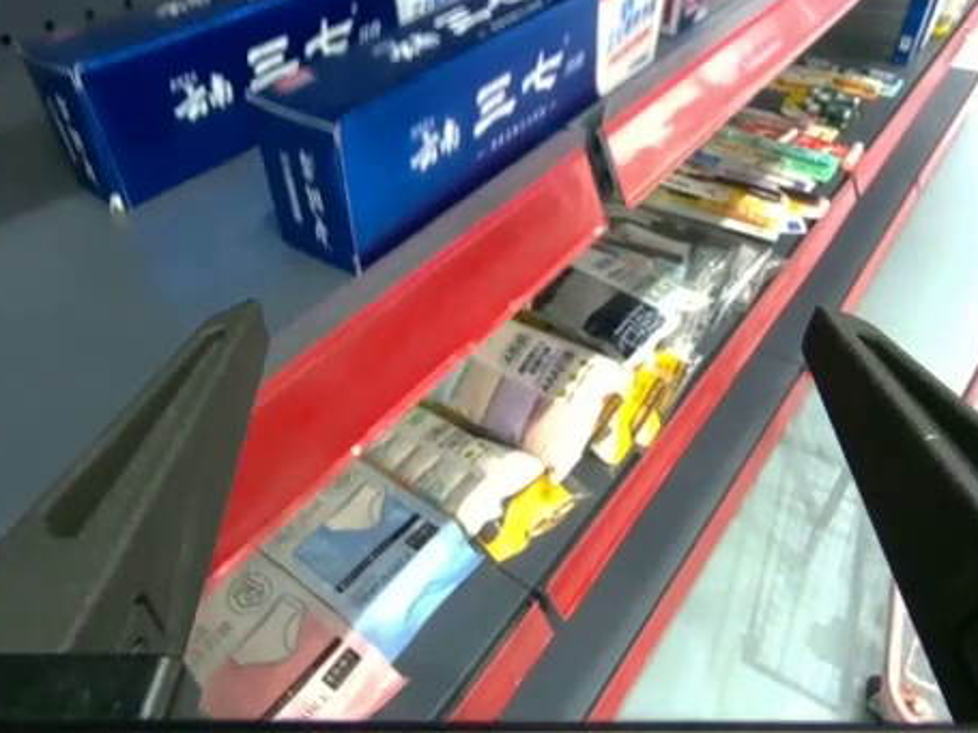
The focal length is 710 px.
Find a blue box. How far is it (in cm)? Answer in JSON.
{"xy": [398, 121], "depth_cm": 23.2}
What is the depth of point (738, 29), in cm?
41.8
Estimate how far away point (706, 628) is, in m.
1.10
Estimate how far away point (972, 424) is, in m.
0.10
